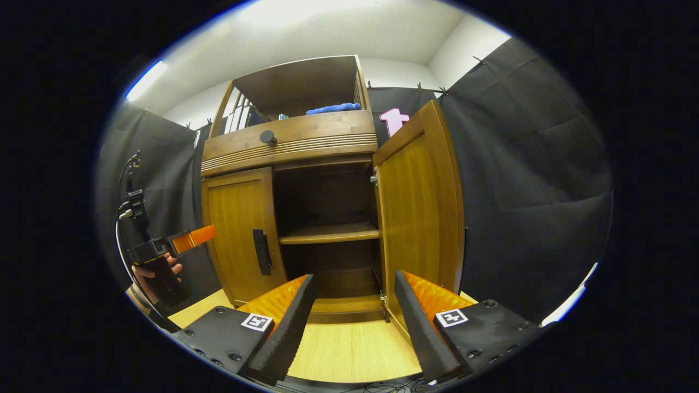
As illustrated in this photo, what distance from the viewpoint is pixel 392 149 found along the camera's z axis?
0.31 meters

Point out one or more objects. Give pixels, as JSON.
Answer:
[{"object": "pale tabletop", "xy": [350, 349]}]

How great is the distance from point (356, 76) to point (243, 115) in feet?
1.76

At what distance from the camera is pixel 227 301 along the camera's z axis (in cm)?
55.9

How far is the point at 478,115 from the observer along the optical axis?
0.78 m

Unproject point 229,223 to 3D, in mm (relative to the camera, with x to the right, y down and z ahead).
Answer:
(-372, 79, 438)

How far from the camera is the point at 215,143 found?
1.442 ft

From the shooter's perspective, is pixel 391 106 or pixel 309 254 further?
pixel 391 106

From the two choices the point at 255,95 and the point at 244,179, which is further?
the point at 255,95

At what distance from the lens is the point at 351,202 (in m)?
0.90

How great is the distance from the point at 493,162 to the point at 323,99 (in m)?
1.08

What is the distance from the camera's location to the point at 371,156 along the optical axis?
18.29 inches

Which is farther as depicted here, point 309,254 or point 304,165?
point 309,254

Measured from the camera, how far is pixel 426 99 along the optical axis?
1.07 m

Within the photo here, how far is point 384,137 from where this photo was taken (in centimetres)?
104.4

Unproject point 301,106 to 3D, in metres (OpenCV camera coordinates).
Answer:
(-0.286, -0.622, 0.844)

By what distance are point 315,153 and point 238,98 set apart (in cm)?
68.9

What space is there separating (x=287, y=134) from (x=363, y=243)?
0.68 m
